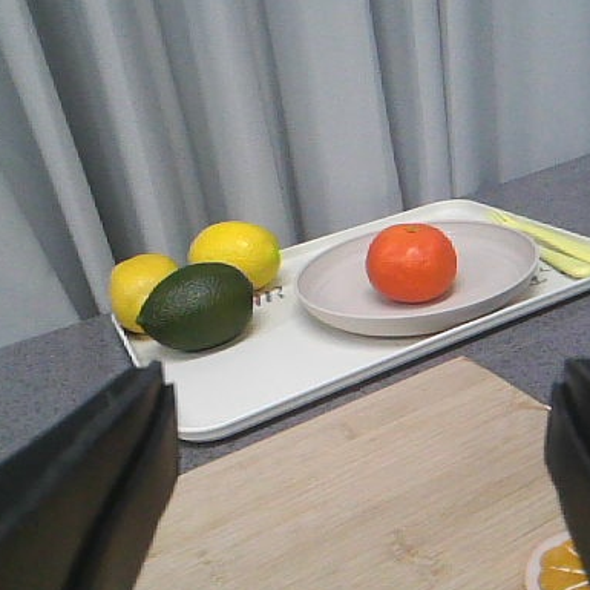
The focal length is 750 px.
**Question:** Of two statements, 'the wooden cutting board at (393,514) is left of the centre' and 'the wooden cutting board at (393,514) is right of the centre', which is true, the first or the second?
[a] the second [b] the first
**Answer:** a

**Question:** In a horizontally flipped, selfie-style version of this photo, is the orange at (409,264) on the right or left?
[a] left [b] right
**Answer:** a

